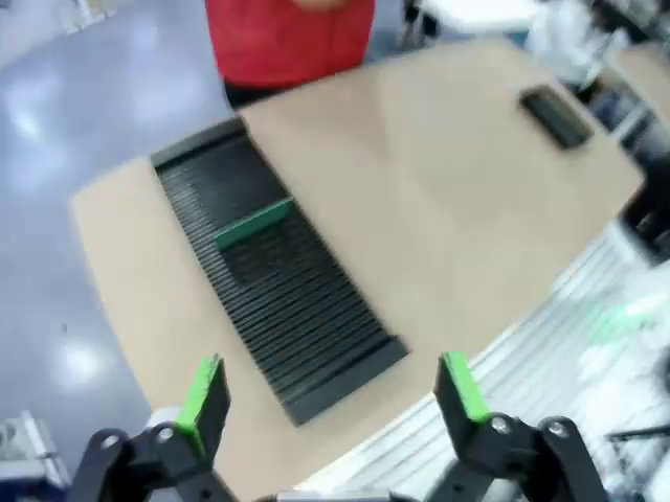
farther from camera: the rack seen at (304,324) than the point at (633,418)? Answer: no
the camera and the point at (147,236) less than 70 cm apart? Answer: yes
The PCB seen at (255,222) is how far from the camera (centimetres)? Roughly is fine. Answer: The PCB seen at (255,222) sits about 53 cm away.
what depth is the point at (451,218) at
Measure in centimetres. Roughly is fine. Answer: The point at (451,218) sits about 63 cm away.
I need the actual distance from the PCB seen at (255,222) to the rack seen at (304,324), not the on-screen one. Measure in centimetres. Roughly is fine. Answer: It's about 16 cm.
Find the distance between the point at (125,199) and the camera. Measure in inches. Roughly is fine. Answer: The depth is 23 in.
